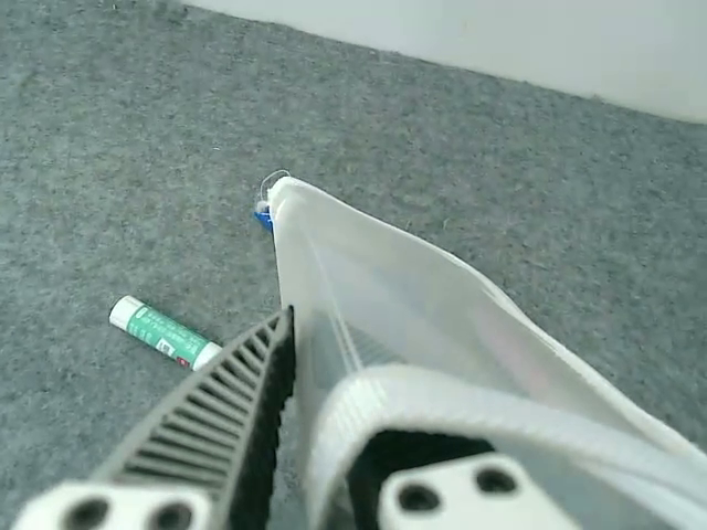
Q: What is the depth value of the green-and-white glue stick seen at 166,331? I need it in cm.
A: 31.2 centimeters
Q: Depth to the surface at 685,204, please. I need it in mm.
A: 444 millimeters
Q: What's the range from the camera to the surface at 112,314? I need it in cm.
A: 31.7 centimeters
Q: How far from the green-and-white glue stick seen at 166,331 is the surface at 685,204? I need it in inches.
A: 17.4 inches
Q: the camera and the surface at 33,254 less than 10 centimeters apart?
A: no
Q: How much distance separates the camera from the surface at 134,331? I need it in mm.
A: 314 millimeters
